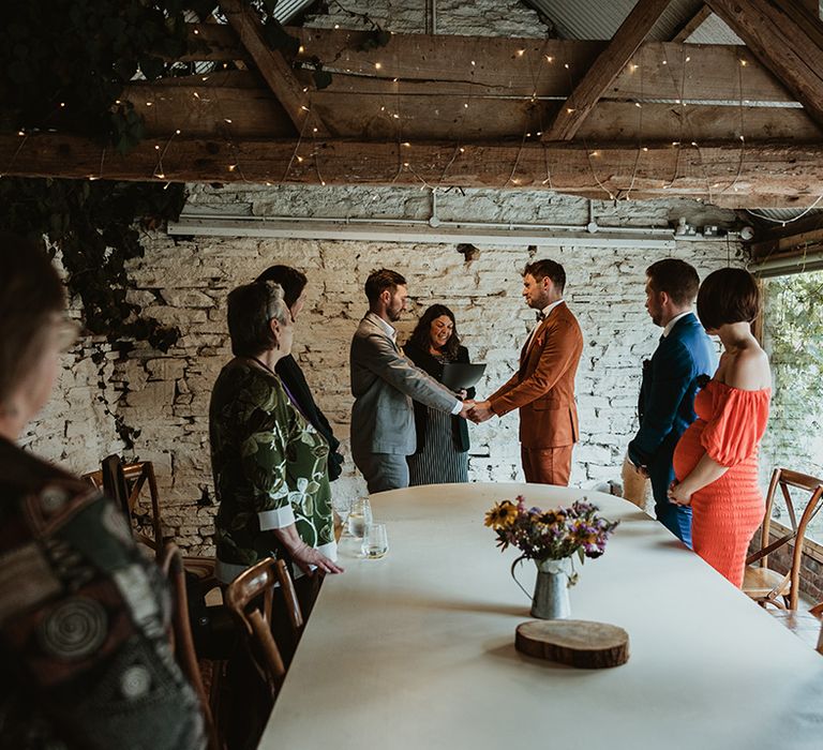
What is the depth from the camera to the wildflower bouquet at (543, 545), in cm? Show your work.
Edge pixels: (484, 517), (618, 525)
Actual size across the view ≈ 32.9 cm
Size in pixels = √((618 - 484)² + (525 - 517)²) = 134 px
Focal length ≈ 810 px
Depth = focal length × actual size / size in pixels = 810 × 32.9 / 134 = 198.9 cm
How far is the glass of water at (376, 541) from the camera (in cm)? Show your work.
Edge pixels: (374, 523), (374, 559)
Actual size across the view ≈ 11.7 cm
Size in pixels = 559 - 523 = 36 px
Depth = focal length × actual size / size in pixels = 810 × 11.7 / 36 = 263.2 cm
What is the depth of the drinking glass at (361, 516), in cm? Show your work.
Edge pixels: (359, 498), (359, 538)
Actual size across the view ≈ 13.4 cm
Size in pixels = 538 - 498 = 40 px
Depth = focal length × actual size / size in pixels = 810 × 13.4 / 40 = 271.4 cm
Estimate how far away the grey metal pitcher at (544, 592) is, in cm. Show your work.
Edge pixels: (539, 560), (539, 619)
Actual size across the view ≈ 14.8 cm
Size in pixels = 619 - 560 = 59 px
Depth = focal length × actual size / size in pixels = 810 × 14.8 / 59 = 203.2 cm
